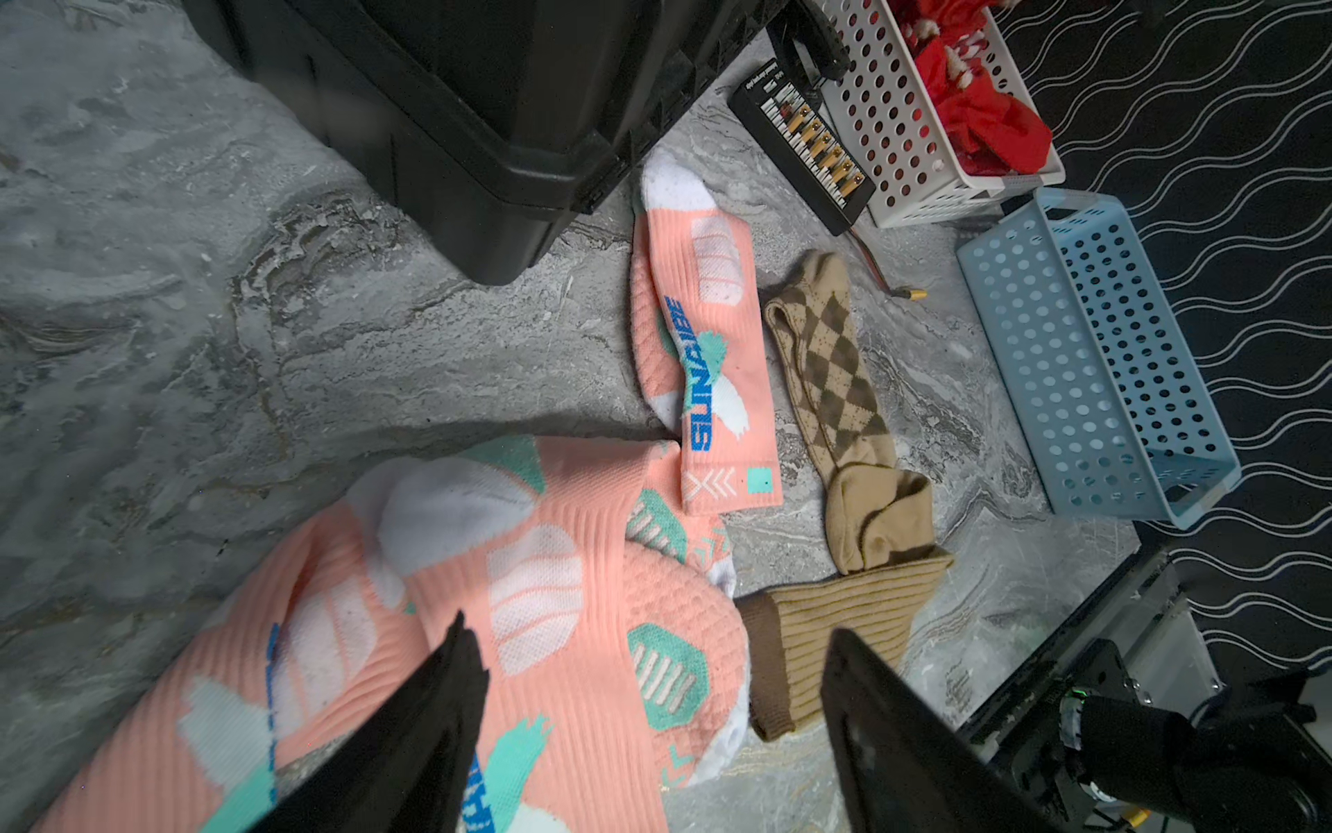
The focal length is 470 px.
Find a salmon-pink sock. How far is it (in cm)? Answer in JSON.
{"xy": [700, 247], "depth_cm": 30.2}
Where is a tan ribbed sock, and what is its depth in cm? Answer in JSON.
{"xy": [871, 602], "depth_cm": 30.6}
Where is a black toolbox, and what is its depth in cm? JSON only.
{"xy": [492, 111], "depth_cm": 14.9}
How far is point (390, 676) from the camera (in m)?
0.192
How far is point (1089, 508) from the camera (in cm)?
42.0
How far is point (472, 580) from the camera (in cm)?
18.1
